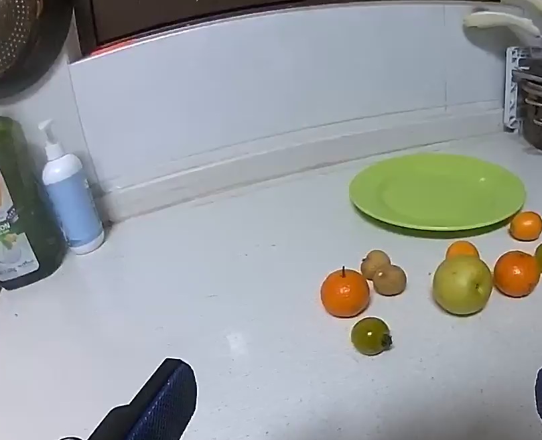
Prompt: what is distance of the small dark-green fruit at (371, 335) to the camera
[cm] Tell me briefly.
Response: I'd estimate 28.5 cm.

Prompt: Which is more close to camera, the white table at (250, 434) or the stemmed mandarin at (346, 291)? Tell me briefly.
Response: I'd say the white table.

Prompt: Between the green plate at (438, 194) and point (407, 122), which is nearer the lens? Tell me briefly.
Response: Should be the green plate at (438, 194).

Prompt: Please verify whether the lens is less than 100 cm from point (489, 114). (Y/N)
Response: Y

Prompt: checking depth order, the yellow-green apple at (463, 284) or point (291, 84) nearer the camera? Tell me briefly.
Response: That would be the yellow-green apple at (463, 284).

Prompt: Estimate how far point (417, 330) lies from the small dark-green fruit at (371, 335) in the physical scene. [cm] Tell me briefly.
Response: Around 4.8 cm.

